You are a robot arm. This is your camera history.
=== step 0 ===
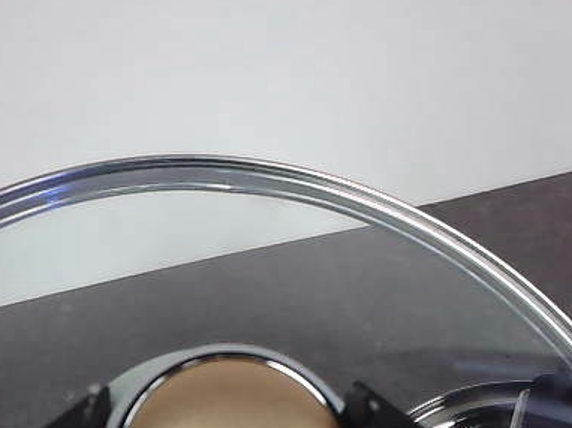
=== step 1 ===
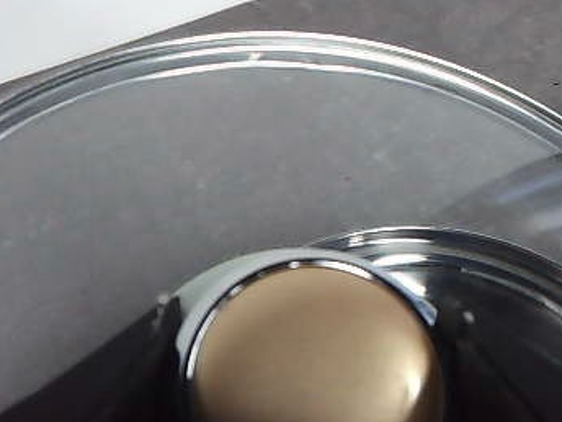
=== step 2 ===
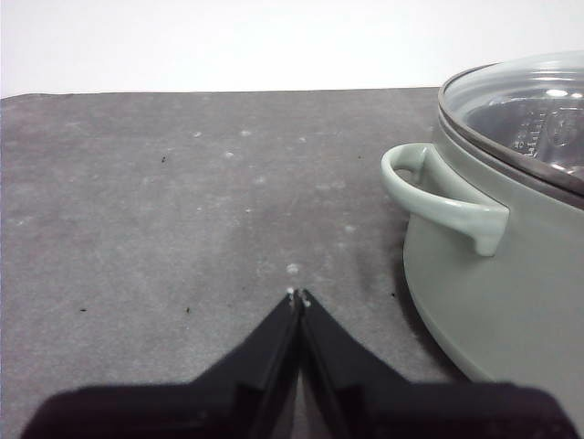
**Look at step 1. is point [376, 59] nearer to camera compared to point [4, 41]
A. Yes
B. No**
A

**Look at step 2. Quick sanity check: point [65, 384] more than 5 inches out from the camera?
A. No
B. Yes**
B

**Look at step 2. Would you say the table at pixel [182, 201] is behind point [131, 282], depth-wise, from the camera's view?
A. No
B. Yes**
B

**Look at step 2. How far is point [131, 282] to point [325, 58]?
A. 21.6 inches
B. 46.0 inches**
A

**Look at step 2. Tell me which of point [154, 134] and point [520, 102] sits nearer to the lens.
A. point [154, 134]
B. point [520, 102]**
B

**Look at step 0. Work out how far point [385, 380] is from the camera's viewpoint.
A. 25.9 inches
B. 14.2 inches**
A

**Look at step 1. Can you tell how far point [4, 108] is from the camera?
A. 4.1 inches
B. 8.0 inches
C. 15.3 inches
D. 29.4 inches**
B

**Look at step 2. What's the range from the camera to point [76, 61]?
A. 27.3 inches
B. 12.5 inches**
A

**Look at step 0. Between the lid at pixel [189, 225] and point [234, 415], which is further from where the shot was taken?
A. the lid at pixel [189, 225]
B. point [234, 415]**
A

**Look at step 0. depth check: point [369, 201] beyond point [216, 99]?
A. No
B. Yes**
A

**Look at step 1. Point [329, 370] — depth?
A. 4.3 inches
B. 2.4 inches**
A

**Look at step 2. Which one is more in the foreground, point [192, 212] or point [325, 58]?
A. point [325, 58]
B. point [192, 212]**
B

